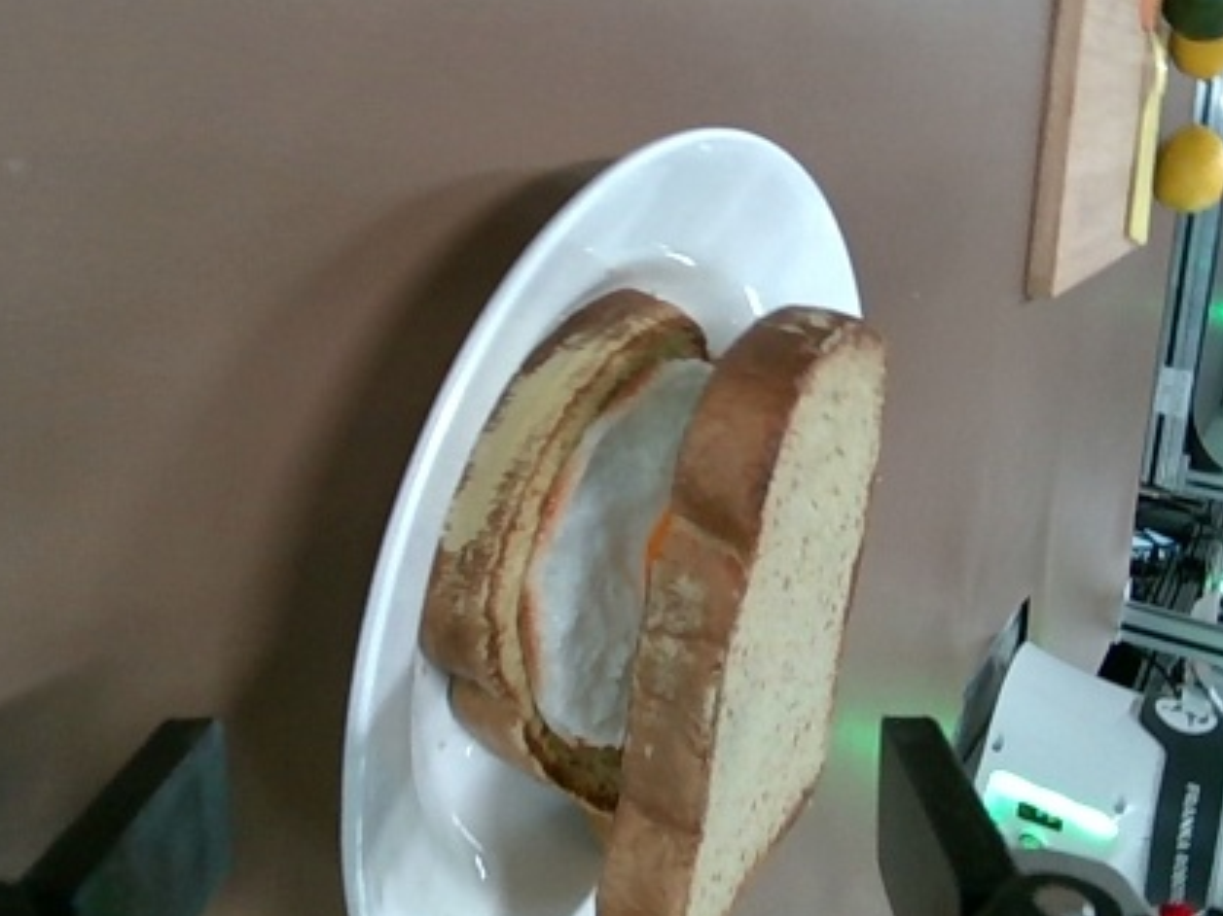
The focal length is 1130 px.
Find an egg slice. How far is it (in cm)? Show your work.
Location: (588, 579)
Edges: (557, 730), (638, 390)
Size in pixels = √((638 − 557)² + (730 − 390)²) = 350 px
Physical size ≈ 7.5 cm
Depth = focal length × physical size / size in pixels = 1130 × 7.5 / 350 = 24.2 cm
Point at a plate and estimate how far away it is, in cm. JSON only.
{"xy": [471, 859], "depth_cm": 24.8}
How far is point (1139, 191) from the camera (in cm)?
87.9
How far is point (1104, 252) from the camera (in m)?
0.80
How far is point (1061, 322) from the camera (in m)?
0.79
